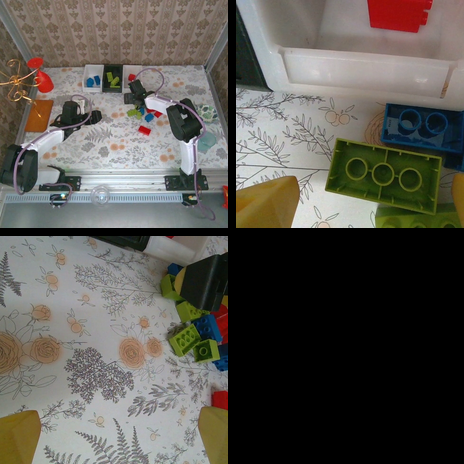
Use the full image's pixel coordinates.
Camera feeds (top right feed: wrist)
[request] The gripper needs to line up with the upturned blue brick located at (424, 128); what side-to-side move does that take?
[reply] right by 30 mm
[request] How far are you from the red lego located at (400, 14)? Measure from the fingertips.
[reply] 112 mm
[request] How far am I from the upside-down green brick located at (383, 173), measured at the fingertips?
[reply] 19 mm
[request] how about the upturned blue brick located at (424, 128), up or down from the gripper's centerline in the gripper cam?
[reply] up
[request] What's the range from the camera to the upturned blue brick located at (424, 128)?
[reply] 111 mm
